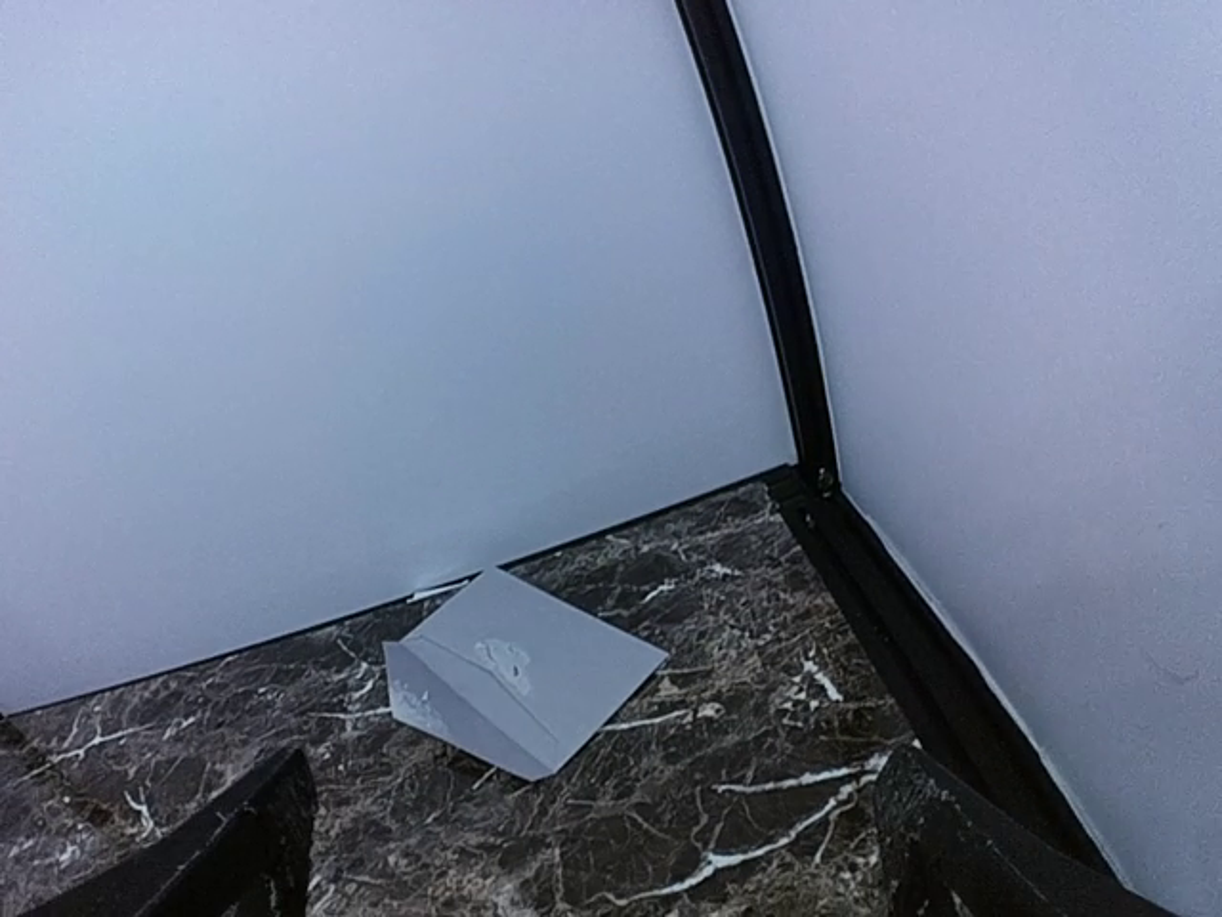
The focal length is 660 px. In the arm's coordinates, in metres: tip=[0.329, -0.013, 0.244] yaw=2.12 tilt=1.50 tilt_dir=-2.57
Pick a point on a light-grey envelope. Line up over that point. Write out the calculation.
Light-grey envelope: pixel (527, 671)
Where the gripper would land: below the image
Gap right in the image ≈ -0.130 m
Gap up in the image ≈ 0.264 m
Image right, in the arm's axes = (cos(yaw), sin(yaw)) = (cos(2.12), sin(2.12)) = (-0.522, 0.853)
Image up, in the arm's axes = (-sin(yaw), cos(yaw)) = (-0.853, -0.522)
Move = gap right × image right + gap up × image up = -0.130 × (-0.522, 0.853) + 0.264 × (-0.853, -0.522) = (-0.157, -0.249) m
Goal = tip + move = (0.329, -0.013) + (-0.157, -0.249) = (0.172, -0.262) m
Distance to move = √((-0.157)² + (-0.249)²) = 0.294 m
Lined up to begin with (within 0.02 m)? 0.294 ≥ 0.02, so no
